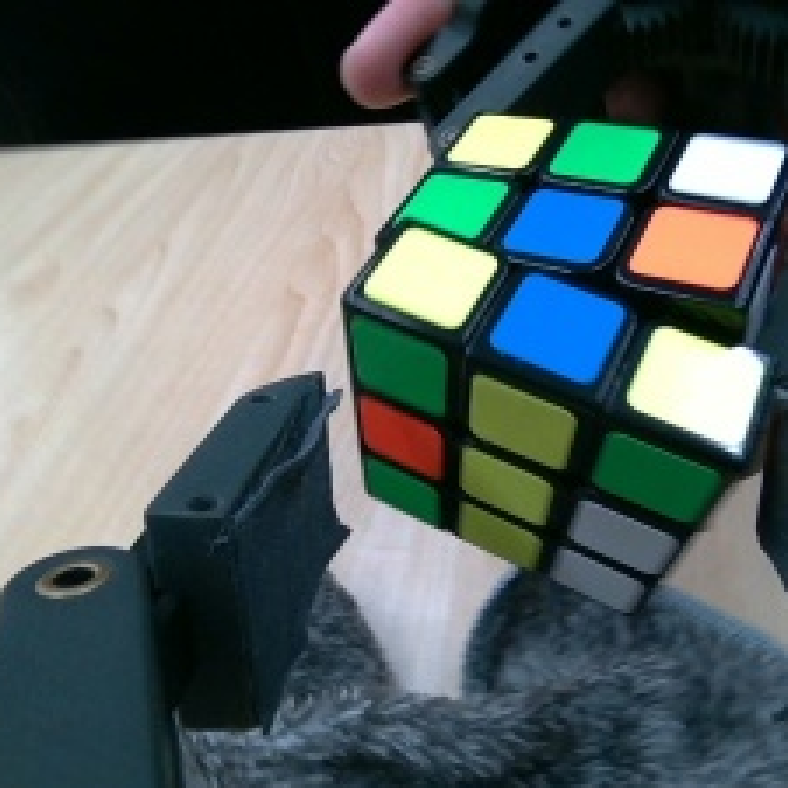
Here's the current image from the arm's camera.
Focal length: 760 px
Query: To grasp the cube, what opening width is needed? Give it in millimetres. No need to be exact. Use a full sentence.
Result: A gripper closing on the cube needs an opening of about 59 millimetres.
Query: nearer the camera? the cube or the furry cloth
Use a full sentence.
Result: Of the cube and the furry cloth, the lower depth value goes to the cube.
